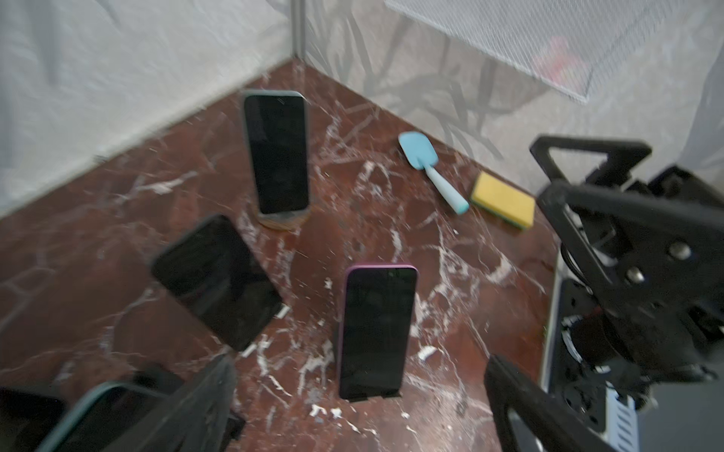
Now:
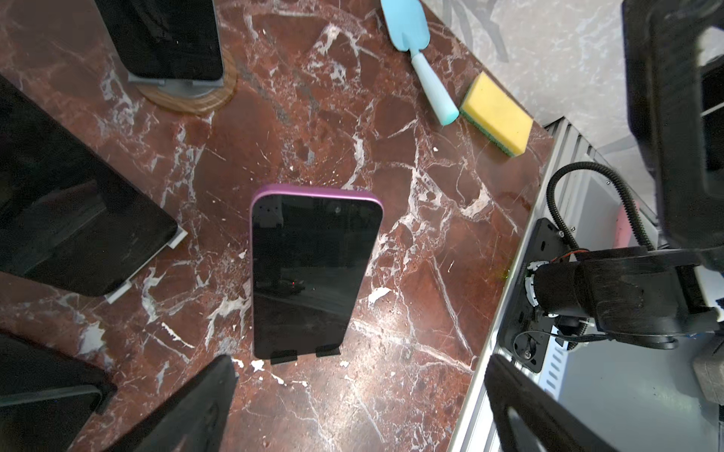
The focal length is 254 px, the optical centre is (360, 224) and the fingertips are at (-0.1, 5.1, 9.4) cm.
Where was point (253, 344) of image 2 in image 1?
[332, 393]
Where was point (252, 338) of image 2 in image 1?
[331, 389]
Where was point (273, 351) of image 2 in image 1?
[348, 394]
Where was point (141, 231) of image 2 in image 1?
[262, 304]
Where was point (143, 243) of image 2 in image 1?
[262, 314]
